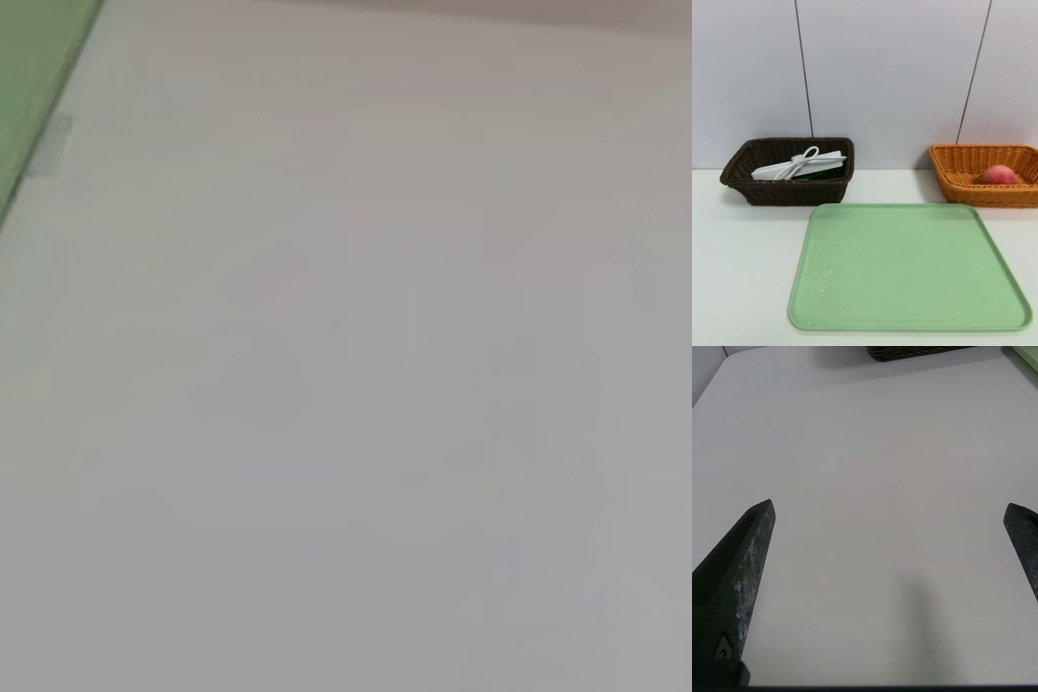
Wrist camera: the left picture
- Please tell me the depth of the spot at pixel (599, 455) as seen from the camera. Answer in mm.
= 277
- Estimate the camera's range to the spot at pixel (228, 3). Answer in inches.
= 16.8
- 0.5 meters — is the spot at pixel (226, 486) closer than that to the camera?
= yes
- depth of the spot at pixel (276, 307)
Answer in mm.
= 307
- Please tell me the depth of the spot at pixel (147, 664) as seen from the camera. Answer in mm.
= 228
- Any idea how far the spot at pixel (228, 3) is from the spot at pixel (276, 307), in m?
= 0.155
